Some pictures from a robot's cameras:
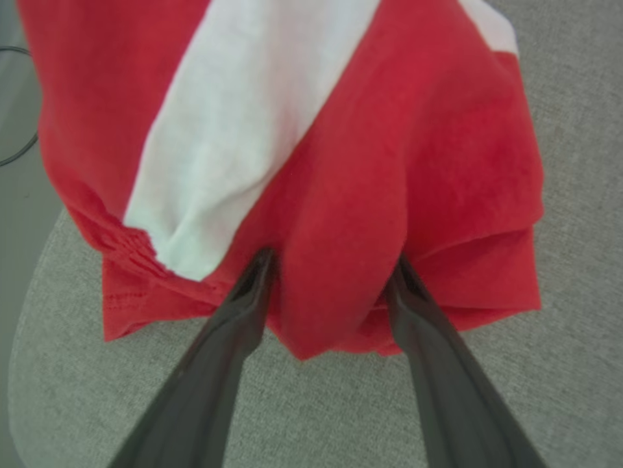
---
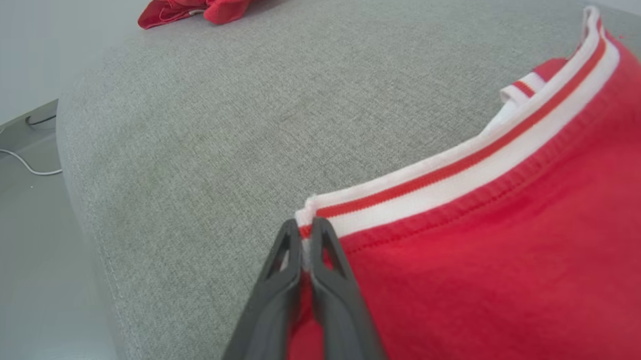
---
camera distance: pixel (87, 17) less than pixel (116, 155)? No
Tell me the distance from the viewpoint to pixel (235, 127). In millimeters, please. Depth: 205mm.
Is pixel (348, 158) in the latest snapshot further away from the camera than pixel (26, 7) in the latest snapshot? No
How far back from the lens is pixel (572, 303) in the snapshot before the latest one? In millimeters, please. 112mm or so.
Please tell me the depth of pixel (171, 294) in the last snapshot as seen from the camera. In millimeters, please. 146mm.
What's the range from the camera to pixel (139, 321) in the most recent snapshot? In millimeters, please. It's roughly 143mm from the lens.
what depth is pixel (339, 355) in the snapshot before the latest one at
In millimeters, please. The camera is 120mm from pixel (339, 355) in the snapshot before the latest one.
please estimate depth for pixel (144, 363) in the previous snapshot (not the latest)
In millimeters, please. That's 131mm.
